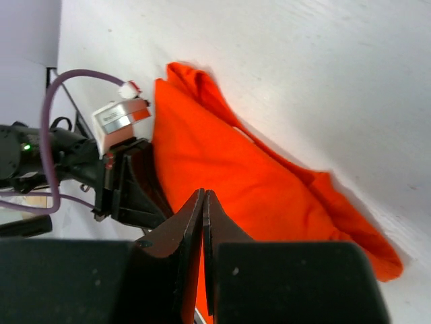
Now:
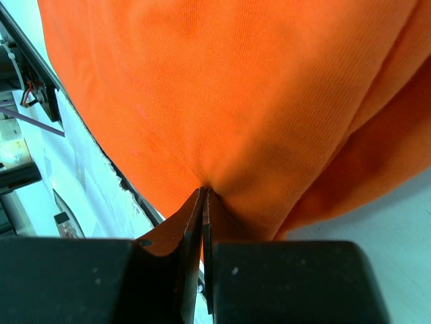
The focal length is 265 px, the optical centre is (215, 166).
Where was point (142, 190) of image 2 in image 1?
hidden
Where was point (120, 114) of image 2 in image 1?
hidden
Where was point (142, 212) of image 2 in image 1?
hidden
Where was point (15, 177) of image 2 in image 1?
[29, 227]
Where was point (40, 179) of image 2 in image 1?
[51, 230]
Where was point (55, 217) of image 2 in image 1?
hidden
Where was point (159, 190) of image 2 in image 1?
hidden
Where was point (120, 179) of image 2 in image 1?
hidden
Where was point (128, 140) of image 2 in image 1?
hidden
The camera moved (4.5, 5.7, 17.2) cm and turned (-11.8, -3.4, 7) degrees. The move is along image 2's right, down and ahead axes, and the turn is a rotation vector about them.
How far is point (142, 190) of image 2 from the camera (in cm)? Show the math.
In image 1: hidden, so can't triangulate
Depth by eye ≈ 20.2 cm
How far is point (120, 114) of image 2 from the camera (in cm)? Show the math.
In image 1: hidden, so can't triangulate
Depth by eye ≈ 18.3 cm
